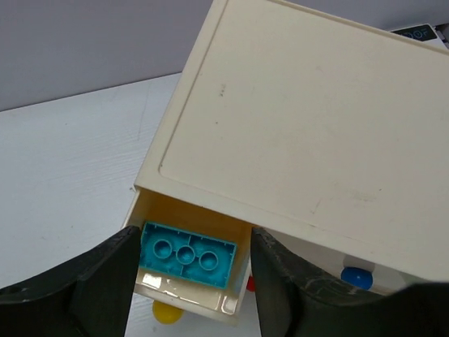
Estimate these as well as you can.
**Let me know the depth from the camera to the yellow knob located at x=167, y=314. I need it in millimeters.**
I'd say 189 mm.

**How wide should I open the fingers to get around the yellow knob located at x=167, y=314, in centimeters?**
Roughly 1.7 cm.

